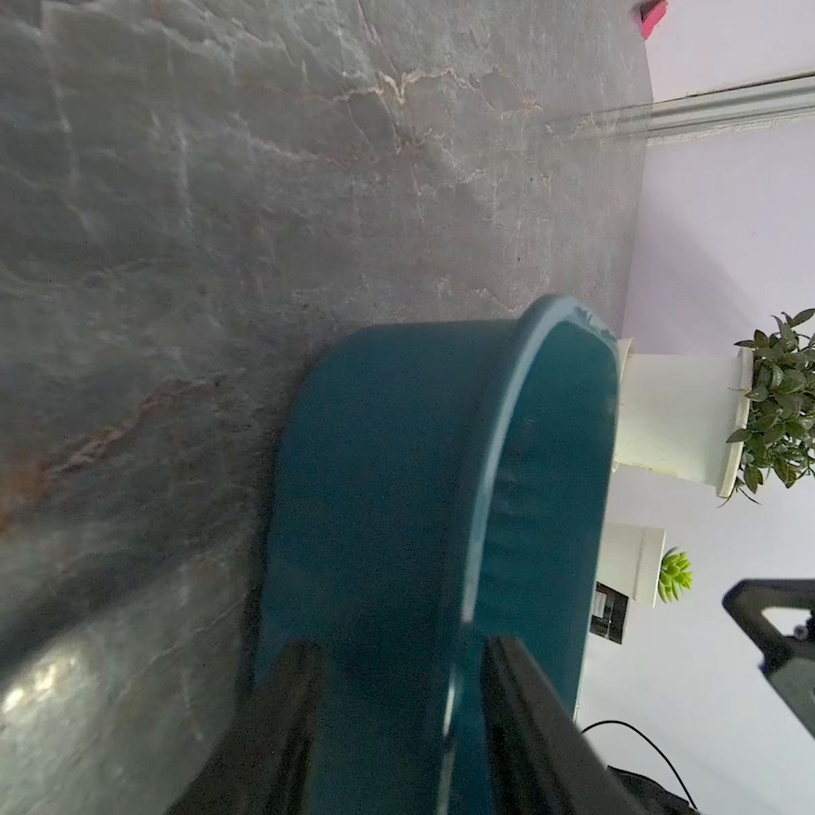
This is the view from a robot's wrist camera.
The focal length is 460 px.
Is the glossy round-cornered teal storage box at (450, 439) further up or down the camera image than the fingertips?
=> The glossy round-cornered teal storage box at (450, 439) is further up in the camera image.
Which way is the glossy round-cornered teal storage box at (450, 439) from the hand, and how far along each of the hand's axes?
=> Roughly 0.012 m to the right, 0.038 m up and 0.020 m forward.
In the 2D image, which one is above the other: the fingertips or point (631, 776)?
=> In the 2D image, the fingertips are above point (631, 776).
